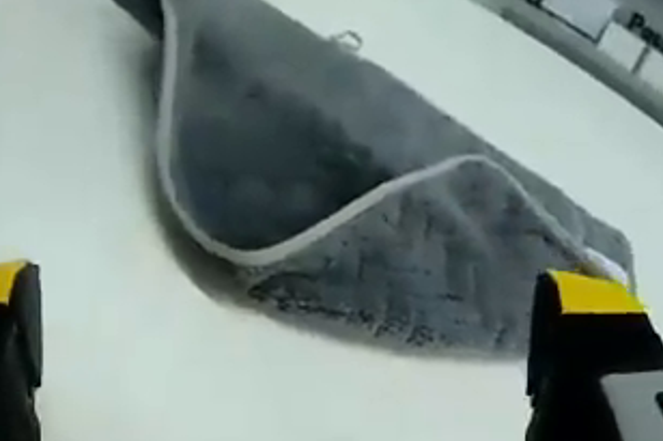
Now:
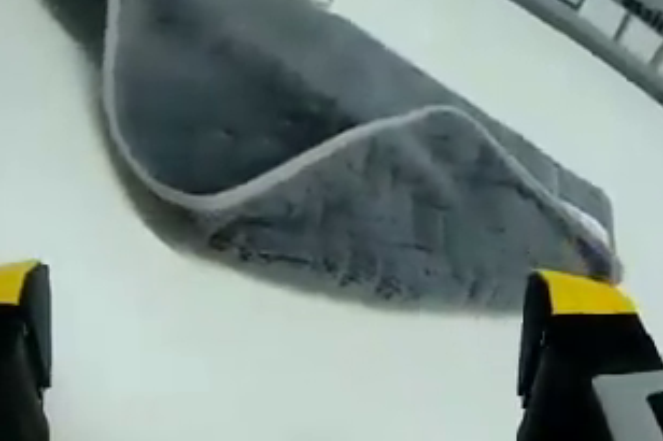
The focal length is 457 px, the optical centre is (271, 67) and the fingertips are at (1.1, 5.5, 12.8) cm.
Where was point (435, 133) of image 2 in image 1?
[466, 183]
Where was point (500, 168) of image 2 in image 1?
[528, 217]
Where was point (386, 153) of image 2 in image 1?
[420, 205]
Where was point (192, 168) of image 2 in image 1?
[235, 220]
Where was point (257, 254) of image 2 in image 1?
[295, 306]
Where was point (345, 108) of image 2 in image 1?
[381, 158]
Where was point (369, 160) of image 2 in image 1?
[403, 211]
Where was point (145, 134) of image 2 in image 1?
[194, 186]
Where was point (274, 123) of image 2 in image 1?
[309, 171]
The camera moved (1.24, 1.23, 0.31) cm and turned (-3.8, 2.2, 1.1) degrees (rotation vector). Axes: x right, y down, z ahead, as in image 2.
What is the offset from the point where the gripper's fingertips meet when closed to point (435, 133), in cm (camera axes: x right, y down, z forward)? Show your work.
In image 1: (466, 183)
Lens distortion: too large to triangulate
Depth: about 29.3 cm
Right of the camera: about 11.1 cm
Down from the camera: about 4.5 cm
Offset = (right, down, depth) - fingertips = (11.1, 4.5, 29.3) - (1.1, 5.5, 12.8) = (10.0, -1.0, 16.5) cm
Between the fingers? no
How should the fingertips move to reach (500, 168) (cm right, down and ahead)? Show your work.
In image 1: (528, 217)
Lens distortion: too large to triangulate
Depth: about 27.7 cm
Right of the camera: about 15.5 cm
Down from the camera: about 6.9 cm
Offset = (right, down, depth) - fingertips = (15.5, 6.9, 27.7) - (1.1, 5.5, 12.8) = (14.4, 1.4, 14.9) cm
Between the fingers? no
